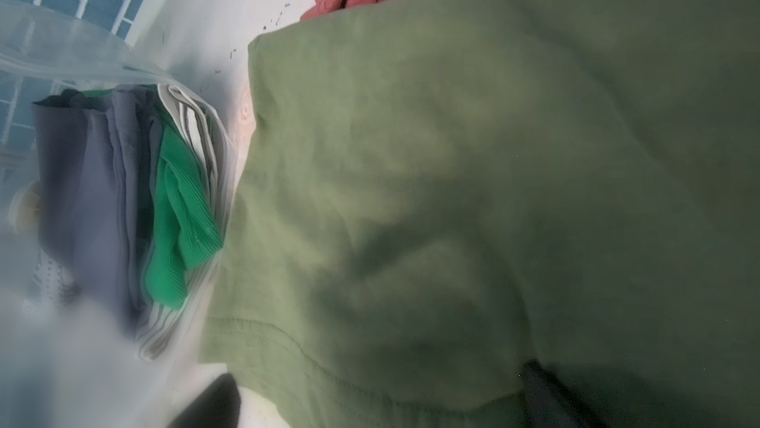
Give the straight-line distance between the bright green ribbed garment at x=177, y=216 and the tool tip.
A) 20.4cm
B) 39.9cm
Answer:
A) 20.4cm
